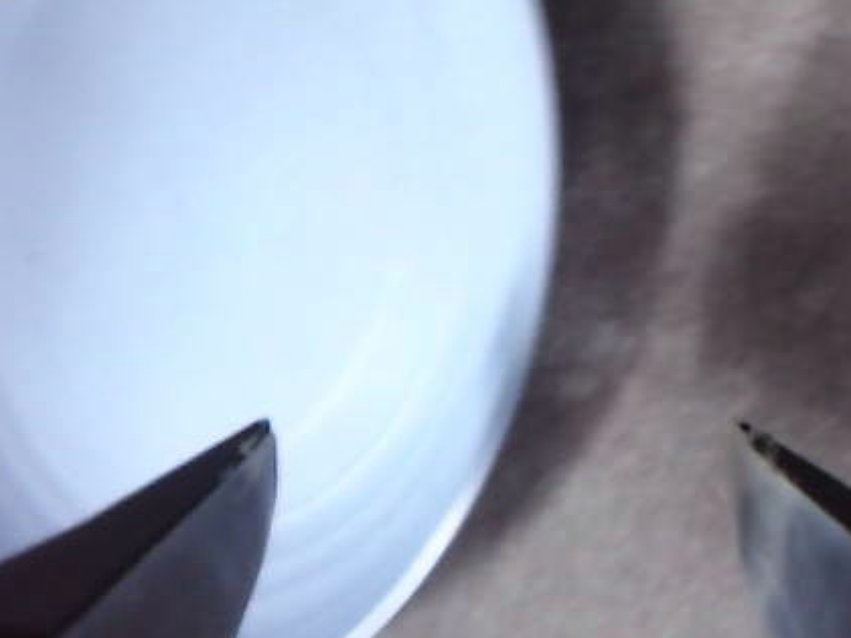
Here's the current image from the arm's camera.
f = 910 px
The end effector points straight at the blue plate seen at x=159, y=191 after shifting 0.08 meters left and 0.01 meters up.
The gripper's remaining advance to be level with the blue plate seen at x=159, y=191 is 0.09 meters.
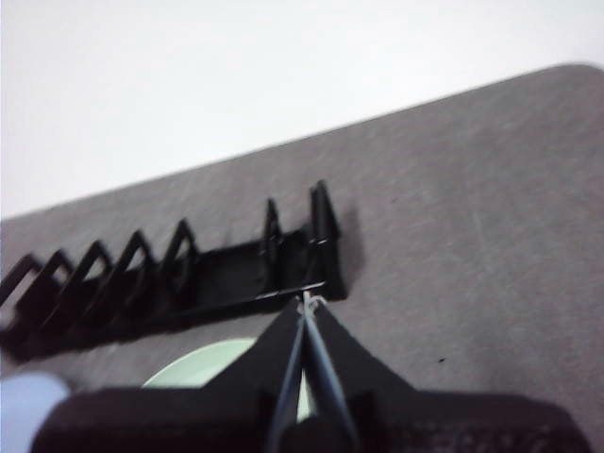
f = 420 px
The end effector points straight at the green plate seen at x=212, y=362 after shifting 0.09 meters left and 0.19 meters down.
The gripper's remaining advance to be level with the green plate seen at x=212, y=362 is 0.22 meters.
